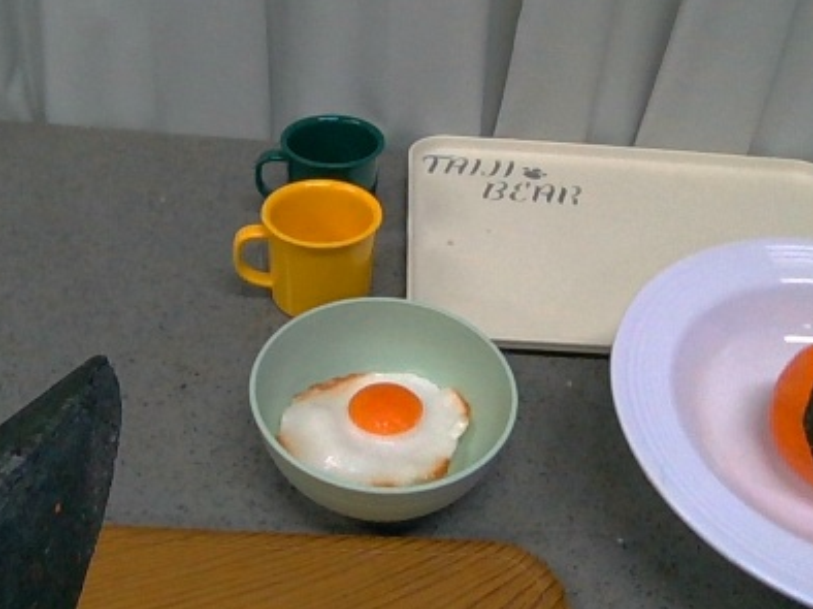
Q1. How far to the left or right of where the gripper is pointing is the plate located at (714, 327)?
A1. I'd say 17.3 centimetres right.

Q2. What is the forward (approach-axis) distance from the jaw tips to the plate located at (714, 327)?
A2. 28.5 centimetres forward.

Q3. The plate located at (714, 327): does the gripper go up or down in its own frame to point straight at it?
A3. It's down.

